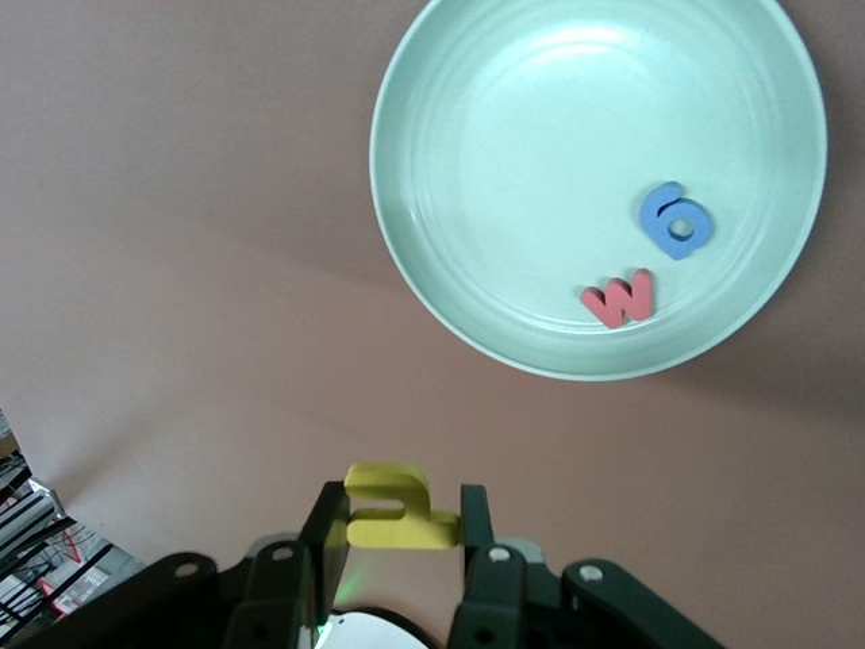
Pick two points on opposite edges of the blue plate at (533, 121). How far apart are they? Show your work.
True size ≈ 19.7 cm
Opposite edges: (373, 189), (821, 189)
Size in the image = 821 − 373 = 448 px
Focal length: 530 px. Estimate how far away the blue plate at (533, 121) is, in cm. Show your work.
Distance = focal length × true size / size in the image = 530 × 19.7 / 448 = 23.3 cm
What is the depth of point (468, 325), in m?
0.30
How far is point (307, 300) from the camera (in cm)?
37.5
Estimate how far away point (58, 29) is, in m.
0.35
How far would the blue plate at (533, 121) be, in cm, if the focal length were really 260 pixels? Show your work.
Distance = focal length × true size / size in the image = 260 × 19.7 / 448 = 11.4 cm
